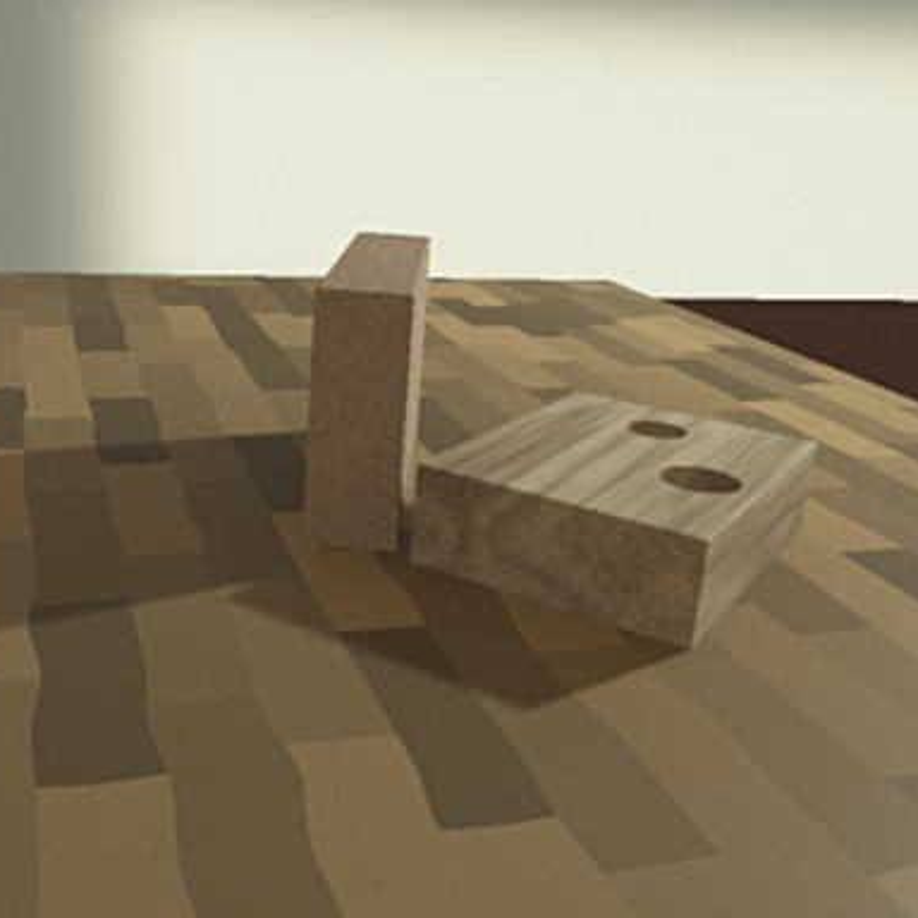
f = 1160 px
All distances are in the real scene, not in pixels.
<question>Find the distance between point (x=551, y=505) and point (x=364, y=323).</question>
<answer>0.070 metres</answer>
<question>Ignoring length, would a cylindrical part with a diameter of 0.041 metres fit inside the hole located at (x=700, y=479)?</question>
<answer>no</answer>
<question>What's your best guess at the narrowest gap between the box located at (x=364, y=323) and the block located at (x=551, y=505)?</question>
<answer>0.005 metres</answer>
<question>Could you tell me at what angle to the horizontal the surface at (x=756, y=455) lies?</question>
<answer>0°</answer>
